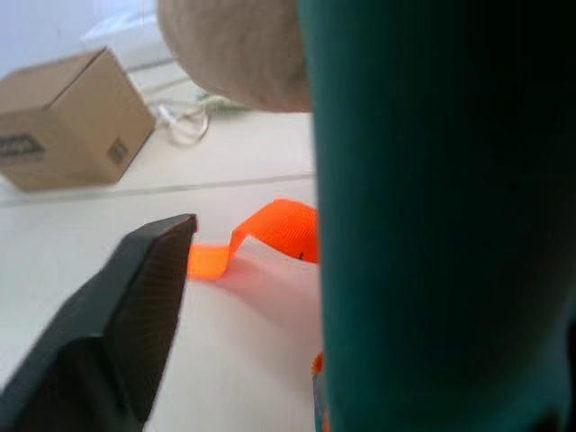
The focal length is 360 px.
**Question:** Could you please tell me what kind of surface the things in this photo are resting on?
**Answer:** A white tabletop

**Question:** Which is the far one, the spot at pixel x=57, y=115 or the spot at pixel x=151, y=256?
**Answer:** Comparing how far the spot at pixel x=57, y=115 and the spot at pixel x=151, y=256 are from the camera, the farther is the spot at pixel x=57, y=115.

**Question:** What depth does the camera see the spot at pixel x=383, y=113 at?
**Answer:** The spot at pixel x=383, y=113 appears at a camera distance of 5.1 cm.

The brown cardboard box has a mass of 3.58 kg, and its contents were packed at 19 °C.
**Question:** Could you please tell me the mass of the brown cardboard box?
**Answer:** The brown cardboard box has a mass of 3.58 kg.

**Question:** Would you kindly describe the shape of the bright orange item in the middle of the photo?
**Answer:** It is a flat strip that bends and curls upward.

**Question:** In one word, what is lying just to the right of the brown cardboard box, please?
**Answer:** Cable

**Question:** Guess how far the spot at pixel x=548, y=112 is from the lens.
**Answer:** The photo places the spot at pixel x=548, y=112 at a depth of 4.4 cm.

